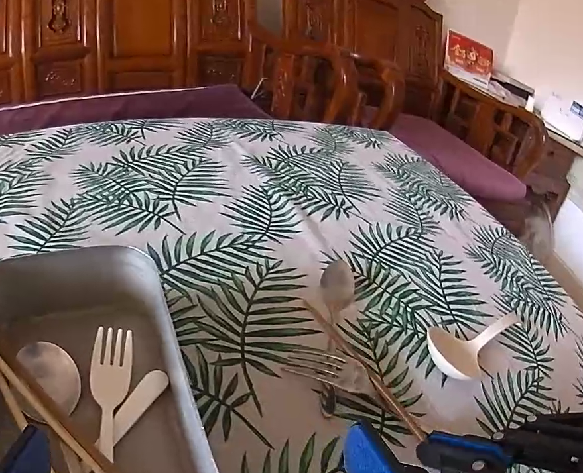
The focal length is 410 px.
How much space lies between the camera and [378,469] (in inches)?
3.70

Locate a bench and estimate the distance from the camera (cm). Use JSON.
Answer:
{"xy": [132, 20], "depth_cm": 102.7}

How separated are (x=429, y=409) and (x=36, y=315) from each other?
281 mm

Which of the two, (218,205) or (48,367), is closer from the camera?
(48,367)

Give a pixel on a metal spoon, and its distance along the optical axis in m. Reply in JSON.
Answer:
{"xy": [50, 373], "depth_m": 0.187}

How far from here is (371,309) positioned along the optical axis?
329 mm

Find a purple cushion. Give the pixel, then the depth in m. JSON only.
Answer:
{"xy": [457, 158], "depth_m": 1.111}

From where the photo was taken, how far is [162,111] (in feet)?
3.108

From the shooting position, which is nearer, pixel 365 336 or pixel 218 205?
pixel 365 336

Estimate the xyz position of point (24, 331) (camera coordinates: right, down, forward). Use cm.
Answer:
(-17.4, 5.8, 22.0)

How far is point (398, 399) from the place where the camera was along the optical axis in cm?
25.9

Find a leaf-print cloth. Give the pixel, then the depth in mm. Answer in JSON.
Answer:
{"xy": [266, 185], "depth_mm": 468}

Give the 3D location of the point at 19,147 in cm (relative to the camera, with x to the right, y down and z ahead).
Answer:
(-35.4, -13.9, 45.6)

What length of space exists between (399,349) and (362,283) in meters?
0.075

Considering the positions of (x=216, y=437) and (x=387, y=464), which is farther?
(x=216, y=437)

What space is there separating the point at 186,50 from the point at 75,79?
0.336 m

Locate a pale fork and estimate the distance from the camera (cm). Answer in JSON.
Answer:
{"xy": [109, 397], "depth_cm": 19.6}

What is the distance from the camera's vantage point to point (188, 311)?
0.279 m

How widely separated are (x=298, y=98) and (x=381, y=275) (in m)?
0.711

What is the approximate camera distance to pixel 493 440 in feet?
0.666

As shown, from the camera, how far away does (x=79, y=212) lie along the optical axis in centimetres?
35.3

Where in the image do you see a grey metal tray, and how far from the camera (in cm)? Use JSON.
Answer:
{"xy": [66, 271], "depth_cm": 22.9}

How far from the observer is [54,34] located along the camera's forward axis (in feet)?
3.065
